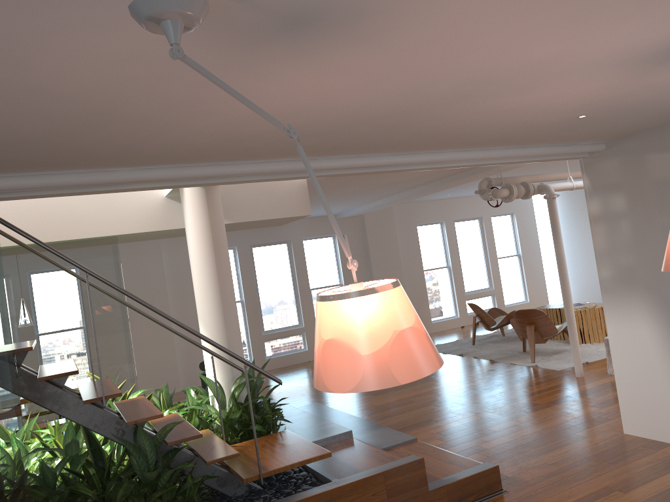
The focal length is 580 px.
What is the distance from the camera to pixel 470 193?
12.2 meters

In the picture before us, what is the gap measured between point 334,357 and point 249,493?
2.63 meters

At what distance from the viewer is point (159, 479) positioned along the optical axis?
3.12m

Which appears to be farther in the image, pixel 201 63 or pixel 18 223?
pixel 18 223

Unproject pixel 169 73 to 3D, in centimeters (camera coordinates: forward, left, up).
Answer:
(176, 50, 54)

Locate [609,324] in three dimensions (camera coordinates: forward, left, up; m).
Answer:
(4.72, -2.23, -0.60)

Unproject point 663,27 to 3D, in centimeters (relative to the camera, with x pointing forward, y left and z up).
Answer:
(203, -115, 78)

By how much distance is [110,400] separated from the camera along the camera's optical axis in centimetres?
456

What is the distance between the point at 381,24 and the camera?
164 centimetres

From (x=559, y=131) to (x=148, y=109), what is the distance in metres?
2.75

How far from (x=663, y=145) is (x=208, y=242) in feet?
11.5

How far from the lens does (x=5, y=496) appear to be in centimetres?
269

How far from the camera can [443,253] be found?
12.7m

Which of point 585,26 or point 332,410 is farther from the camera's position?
point 332,410

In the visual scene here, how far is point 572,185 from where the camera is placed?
721 centimetres

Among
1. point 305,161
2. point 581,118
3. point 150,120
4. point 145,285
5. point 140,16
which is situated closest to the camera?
point 140,16

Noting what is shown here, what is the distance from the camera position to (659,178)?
4191mm

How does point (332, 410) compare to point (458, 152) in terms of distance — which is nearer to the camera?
point (458, 152)

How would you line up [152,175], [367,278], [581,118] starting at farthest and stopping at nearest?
[367,278] > [581,118] > [152,175]

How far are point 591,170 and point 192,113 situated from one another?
362 cm

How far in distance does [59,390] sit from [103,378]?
2016mm

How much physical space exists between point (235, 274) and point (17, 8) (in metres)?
9.51

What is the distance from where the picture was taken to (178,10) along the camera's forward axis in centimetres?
115
